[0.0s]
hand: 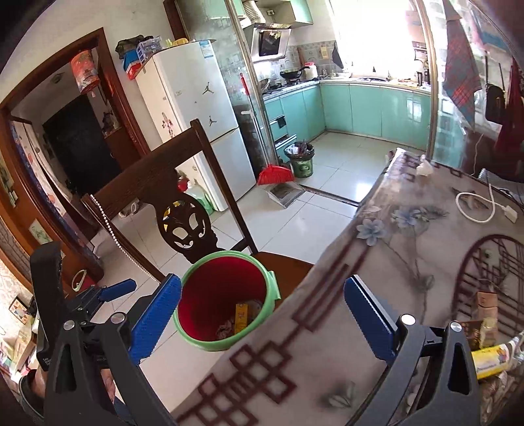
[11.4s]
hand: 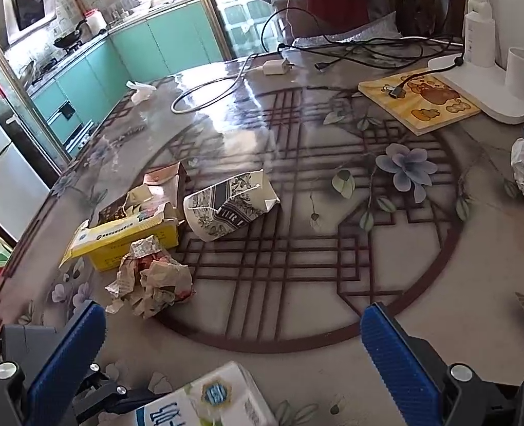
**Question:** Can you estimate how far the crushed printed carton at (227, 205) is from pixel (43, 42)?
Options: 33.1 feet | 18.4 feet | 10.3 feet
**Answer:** 10.3 feet

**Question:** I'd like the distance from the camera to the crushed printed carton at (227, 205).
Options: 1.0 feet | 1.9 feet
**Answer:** 1.0 feet

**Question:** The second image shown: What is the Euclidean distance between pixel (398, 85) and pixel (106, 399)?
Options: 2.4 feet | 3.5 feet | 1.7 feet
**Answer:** 1.7 feet

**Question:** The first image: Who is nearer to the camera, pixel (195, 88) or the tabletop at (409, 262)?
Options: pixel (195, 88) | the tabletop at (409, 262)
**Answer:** the tabletop at (409, 262)

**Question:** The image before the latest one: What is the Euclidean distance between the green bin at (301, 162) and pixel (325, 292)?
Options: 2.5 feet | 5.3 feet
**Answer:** 5.3 feet

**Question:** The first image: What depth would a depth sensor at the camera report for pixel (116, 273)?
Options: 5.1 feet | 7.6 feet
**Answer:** 5.1 feet

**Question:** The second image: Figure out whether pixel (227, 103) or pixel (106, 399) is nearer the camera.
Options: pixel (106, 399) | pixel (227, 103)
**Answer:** pixel (106, 399)

